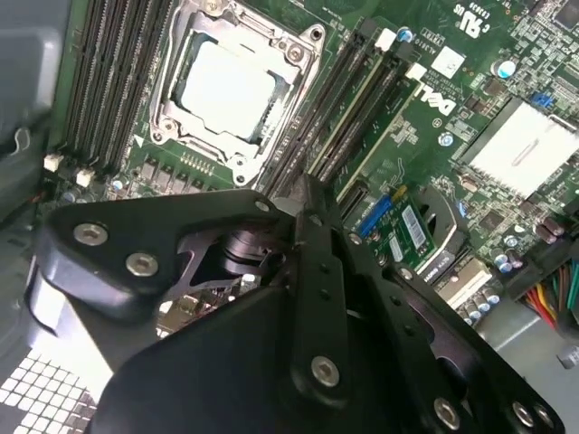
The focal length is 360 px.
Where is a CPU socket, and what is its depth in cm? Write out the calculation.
Pixel: (236, 76)
Opposite edges: (159, 73), (295, 109)
Span in the image = √((295 - 159)² + (109 - 73)²) = 141 px
Actual span ≈ 7.7 cm
Distance from the camera = focal length × actual span / span in the image = 360 × 7.7 / 141 = 19.7 cm
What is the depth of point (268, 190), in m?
0.228
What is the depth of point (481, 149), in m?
0.196
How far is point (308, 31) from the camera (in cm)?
18.1
